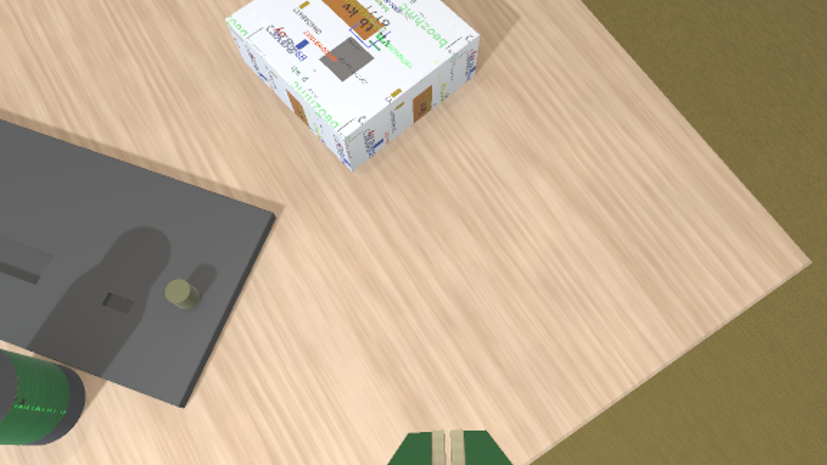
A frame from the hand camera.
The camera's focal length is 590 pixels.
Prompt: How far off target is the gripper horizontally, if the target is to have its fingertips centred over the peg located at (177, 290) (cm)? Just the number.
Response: 16.0

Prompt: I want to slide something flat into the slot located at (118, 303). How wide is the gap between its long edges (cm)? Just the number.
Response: 0.8

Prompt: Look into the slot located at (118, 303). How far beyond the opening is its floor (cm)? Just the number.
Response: 0.4

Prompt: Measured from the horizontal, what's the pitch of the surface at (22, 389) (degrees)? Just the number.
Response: 90

